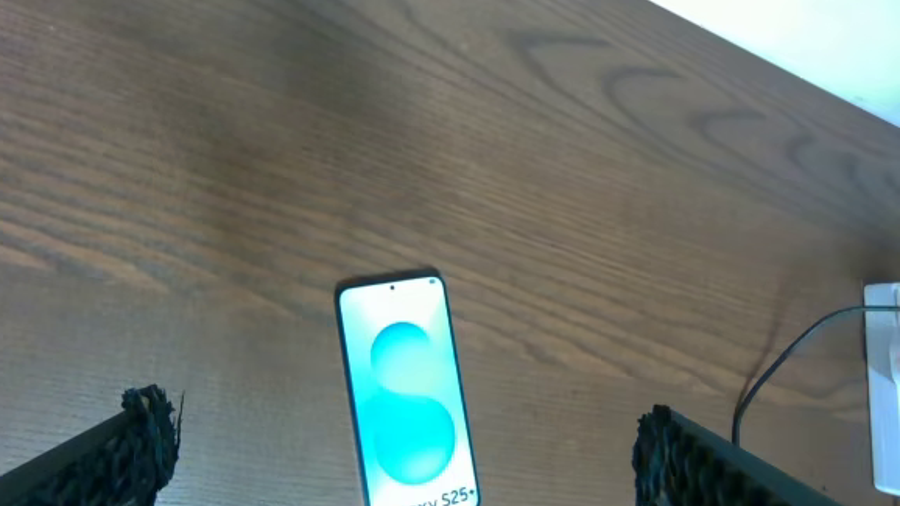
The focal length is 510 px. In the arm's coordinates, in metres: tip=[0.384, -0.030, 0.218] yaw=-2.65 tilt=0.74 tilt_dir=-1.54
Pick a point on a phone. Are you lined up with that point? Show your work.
Phone: at (393, 310)
Spot straight below the gripper: (260, 383)
Error right in the image ≈ 0.078 m
Error up in the image ≈ 0.046 m
Image right, in the arm's axes = (cos(yaw), sin(yaw)) = (cos(-2.65), sin(-2.65)) = (-0.882, -0.472)
Image up, in the arm's axes = (-sin(yaw), cos(yaw)) = (0.472, -0.882)
Move = error right × image right + error up × image up = 0.078 × (-0.882, -0.472) + 0.046 × (0.472, -0.882) = (-0.047, -0.077) m
New position = tip + move = (0.384, -0.030) + (-0.047, -0.077) = (0.337, -0.107) m
Distance to move = √((-0.047)² + (-0.077)²) = 0.090 m
Lined up (within 0.02 m)? 0.090 ≥ 0.02, so no
